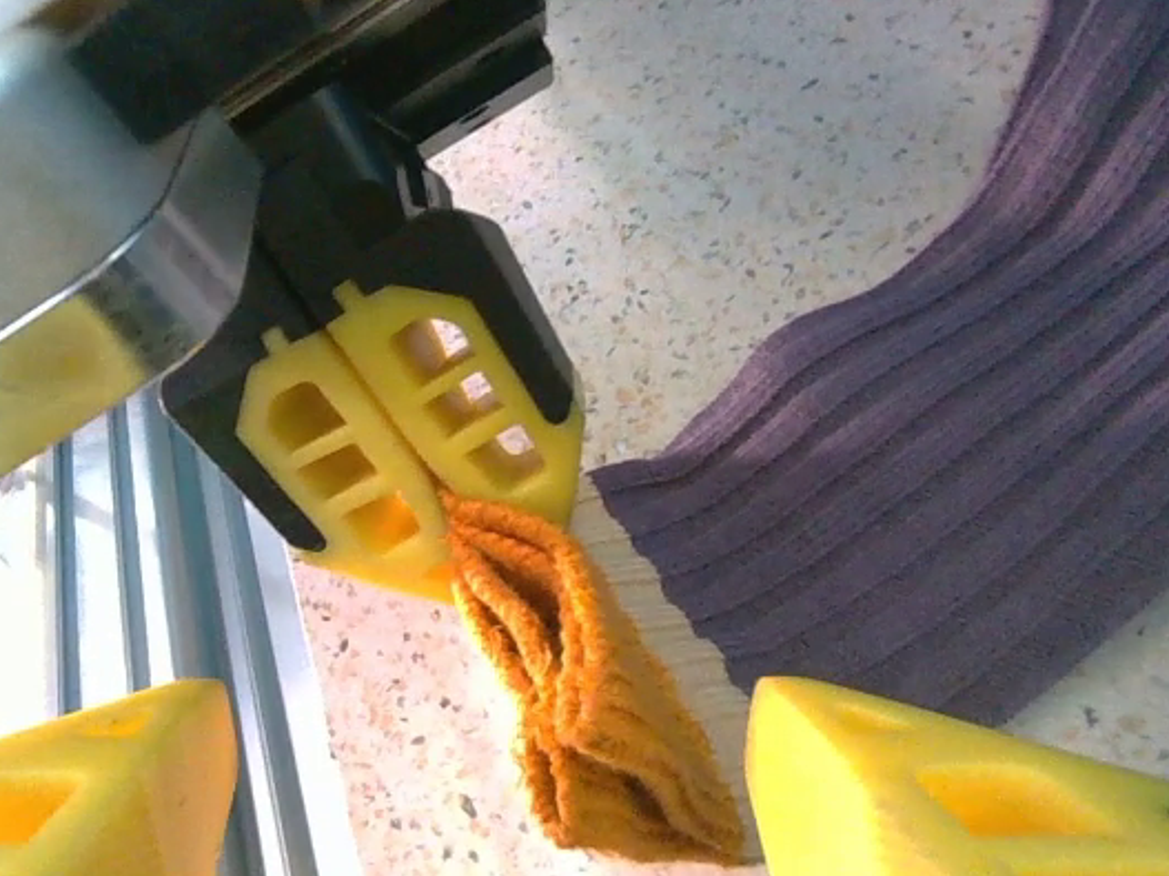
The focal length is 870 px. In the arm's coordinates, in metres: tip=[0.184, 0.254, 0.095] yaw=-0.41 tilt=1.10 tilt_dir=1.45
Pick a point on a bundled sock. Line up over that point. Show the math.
Bundled sock: pixel (923, 504)
Where the gripper would land: (583, 760)
Offset right in the picture ~ 0.047 m
Offset up in the picture ~ 0.050 m
Picture right, in the arm's axes = (cos(yaw), sin(yaw)) = (cos(-0.41), sin(-0.41)) = (0.917, -0.399)
Picture up, in the arm's axes = (-sin(yaw), cos(yaw)) = (0.399, 0.917)
Move = offset right * picture right + offset up * picture up = 0.047 * (0.917, -0.399) + 0.050 * (0.399, 0.917) = (0.063, 0.027) m
Target = tip + move = (0.184, 0.254) + (0.063, 0.027) = (0.247, 0.281) m
Distance to move = sqrt(0.063**2 + 0.027**2) = 0.069 m
Lined up before the move (within 0.02 m)? 0.069 >= 0.02, so no
